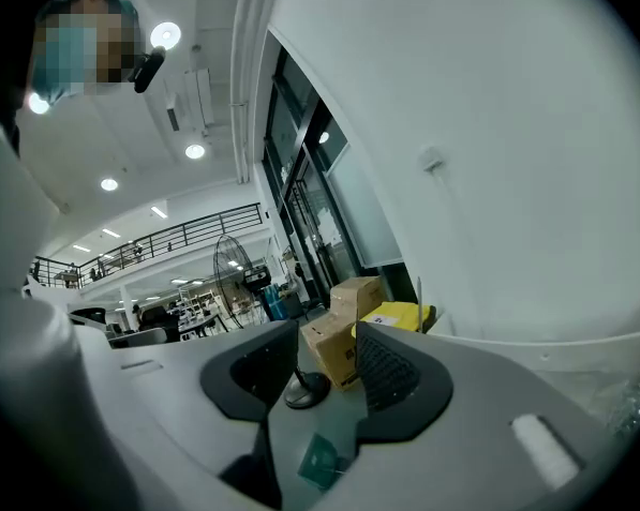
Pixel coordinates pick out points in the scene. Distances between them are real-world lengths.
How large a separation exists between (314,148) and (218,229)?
14.096 ft

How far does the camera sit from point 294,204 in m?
3.192

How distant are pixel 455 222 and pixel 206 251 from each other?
5.759 metres

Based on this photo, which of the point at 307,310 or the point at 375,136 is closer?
the point at 375,136

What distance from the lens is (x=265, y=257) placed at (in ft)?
17.398

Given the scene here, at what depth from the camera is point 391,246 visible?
139.4 cm

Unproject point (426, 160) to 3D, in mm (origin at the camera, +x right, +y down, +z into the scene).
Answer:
(462, -412, 560)

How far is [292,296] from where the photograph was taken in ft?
12.240

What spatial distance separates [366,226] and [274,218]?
10.869 ft

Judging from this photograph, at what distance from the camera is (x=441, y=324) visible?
681 mm

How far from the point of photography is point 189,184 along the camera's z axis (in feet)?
14.495

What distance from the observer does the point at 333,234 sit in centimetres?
219.9

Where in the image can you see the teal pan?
(323, 460)

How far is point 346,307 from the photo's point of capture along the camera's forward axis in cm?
135.8

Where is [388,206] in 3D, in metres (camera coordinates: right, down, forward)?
(0.389, -0.278, 0.849)

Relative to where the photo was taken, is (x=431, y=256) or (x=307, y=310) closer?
(x=431, y=256)

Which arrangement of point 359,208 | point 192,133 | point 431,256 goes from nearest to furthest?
point 431,256, point 359,208, point 192,133

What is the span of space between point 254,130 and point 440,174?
4.377m
